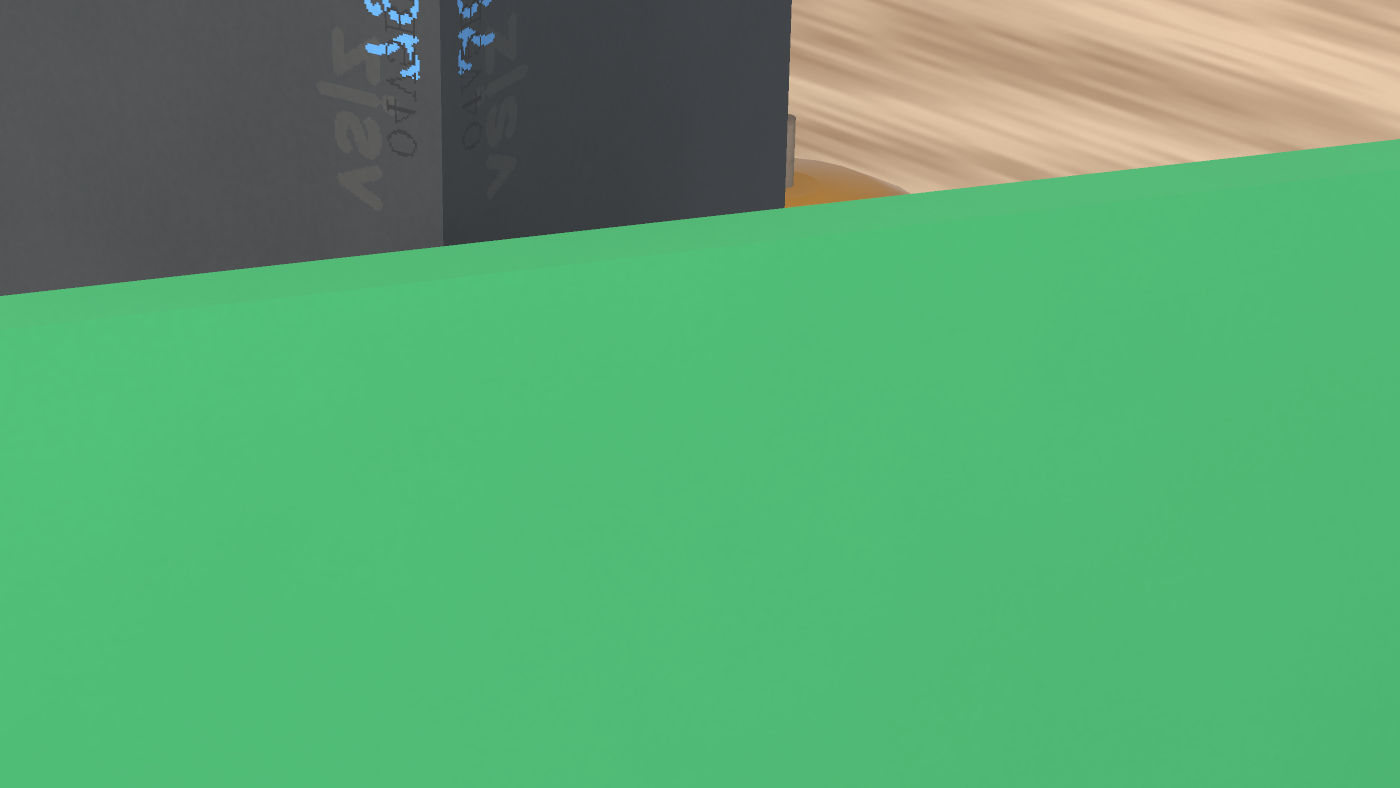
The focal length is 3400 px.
- How far away from the viewer does pixel (359,298) sit? (Unit: centimetres)
- 31.0cm
- Say the depth of pixel (711,540). (Unit: centimetres)
- 33.4cm
- What's the depth to pixel (165,193)? (Unit: centimetres)
- 34.3cm
- Depth estimate for pixel (222,497), please. (Unit: centimetres)
- 31.5cm
- What's the depth to pixel (793,84)? (Unit: centimetres)
- 94.3cm
- Report the point-to-point distance between pixel (359,298) and pixel (144,677). (Unit: centimetres)
- 4.3cm
- Estimate the distance from the camera to pixel (144,677). (Unit: centimetres)
- 32.1cm
- How far from the camera would you say pixel (459,714) is? (Unit: centimetres)
- 33.4cm
